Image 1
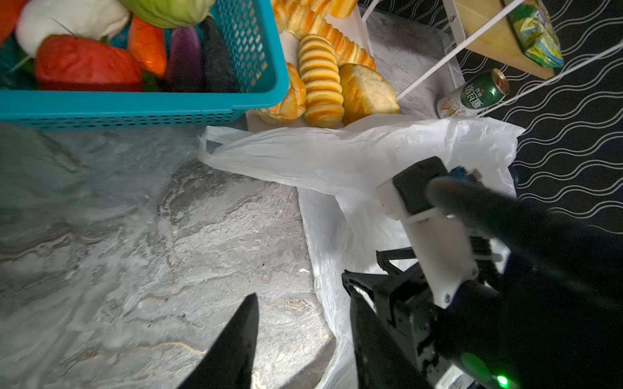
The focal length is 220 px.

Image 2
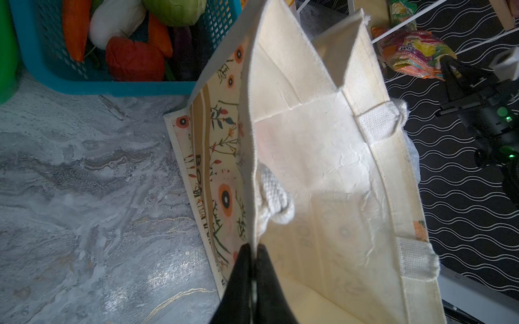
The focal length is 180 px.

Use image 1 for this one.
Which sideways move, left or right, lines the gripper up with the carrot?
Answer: left
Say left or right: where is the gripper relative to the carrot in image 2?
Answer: right
